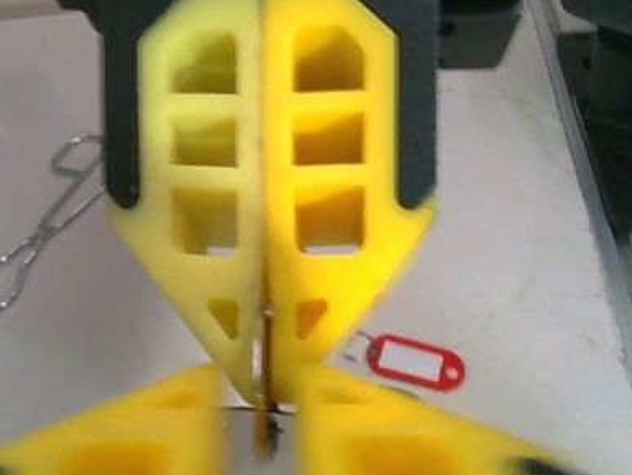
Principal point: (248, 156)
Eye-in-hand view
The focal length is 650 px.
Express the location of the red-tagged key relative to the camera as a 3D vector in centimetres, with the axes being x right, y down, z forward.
(7.9, 10.3, 32.9)
